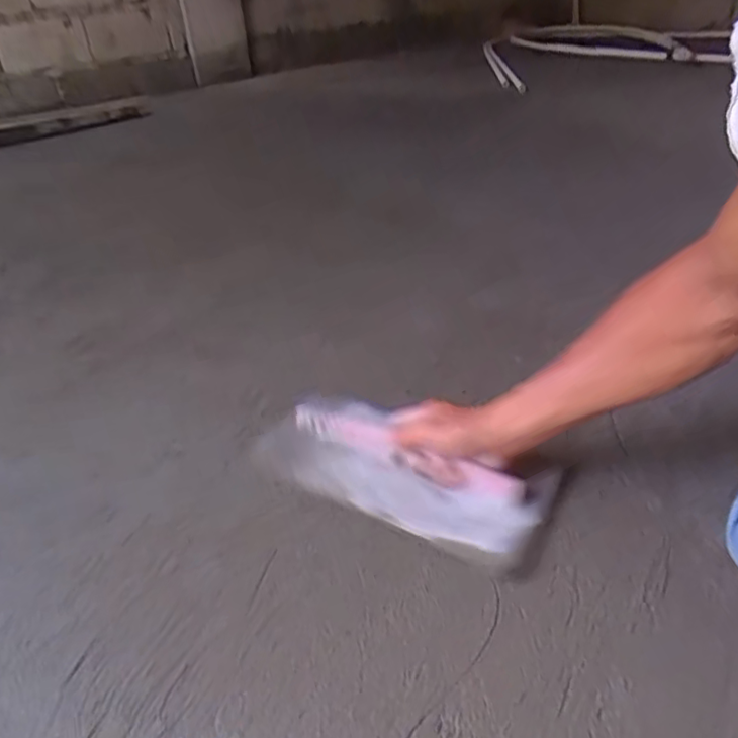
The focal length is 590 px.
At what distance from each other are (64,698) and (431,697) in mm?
295

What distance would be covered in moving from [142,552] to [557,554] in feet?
1.335

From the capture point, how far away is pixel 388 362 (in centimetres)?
85.2

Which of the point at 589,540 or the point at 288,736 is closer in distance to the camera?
the point at 288,736

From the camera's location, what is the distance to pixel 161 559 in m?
0.591

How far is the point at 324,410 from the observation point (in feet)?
2.339

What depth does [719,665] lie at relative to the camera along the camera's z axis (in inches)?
18.32

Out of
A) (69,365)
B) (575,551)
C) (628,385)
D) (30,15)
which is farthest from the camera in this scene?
(30,15)

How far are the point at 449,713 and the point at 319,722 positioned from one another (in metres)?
0.099

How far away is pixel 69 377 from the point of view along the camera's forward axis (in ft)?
2.991

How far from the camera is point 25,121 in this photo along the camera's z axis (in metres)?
2.338

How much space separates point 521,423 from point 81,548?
17.81 inches

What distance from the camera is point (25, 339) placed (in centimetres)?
96.8

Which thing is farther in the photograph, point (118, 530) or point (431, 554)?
point (118, 530)

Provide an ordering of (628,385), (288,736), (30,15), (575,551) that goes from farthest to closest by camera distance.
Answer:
1. (30,15)
2. (575,551)
3. (628,385)
4. (288,736)

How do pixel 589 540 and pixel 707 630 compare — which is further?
pixel 589 540

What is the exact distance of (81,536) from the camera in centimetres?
61.1

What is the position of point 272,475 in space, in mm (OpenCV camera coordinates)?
(-108, 119, 663)

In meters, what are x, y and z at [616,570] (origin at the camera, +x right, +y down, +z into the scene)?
(0.224, 0.183, 0.539)

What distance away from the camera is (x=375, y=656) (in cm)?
49.0

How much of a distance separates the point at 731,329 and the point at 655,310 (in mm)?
56

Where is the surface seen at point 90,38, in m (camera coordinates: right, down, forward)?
(-1.111, -1.316, 2.370)

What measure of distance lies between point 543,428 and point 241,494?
1.077ft
